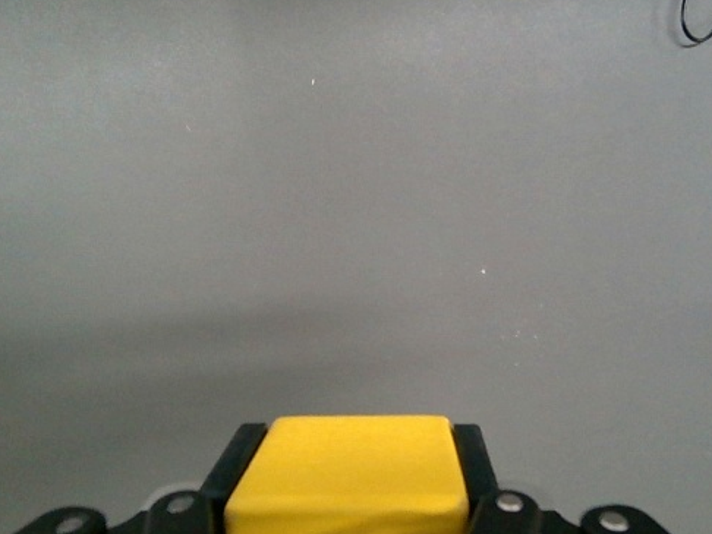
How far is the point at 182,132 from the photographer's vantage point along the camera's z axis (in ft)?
1.704

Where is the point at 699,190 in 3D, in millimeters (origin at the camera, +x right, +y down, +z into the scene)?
(323, -72, 514)

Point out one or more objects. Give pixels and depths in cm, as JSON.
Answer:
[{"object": "block", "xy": [347, 502], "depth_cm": 11.2}]

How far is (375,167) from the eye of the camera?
1.708 ft

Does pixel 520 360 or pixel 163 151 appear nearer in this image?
pixel 163 151

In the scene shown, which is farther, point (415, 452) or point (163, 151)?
point (163, 151)

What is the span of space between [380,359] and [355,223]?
0.139 m

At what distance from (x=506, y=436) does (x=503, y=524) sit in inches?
20.04

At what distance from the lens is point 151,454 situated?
60.2 centimetres

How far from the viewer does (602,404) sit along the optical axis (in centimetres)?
57.0

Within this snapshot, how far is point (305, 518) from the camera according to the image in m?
0.110

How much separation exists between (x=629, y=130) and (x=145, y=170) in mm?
445

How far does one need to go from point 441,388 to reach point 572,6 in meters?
0.377

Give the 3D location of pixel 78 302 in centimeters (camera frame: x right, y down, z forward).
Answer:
(-27.0, 3.4, 56.3)

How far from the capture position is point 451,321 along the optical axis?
55.4 cm

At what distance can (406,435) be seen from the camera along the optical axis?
140 mm

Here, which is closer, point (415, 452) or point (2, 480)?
point (415, 452)

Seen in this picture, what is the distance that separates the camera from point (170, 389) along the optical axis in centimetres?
58.3
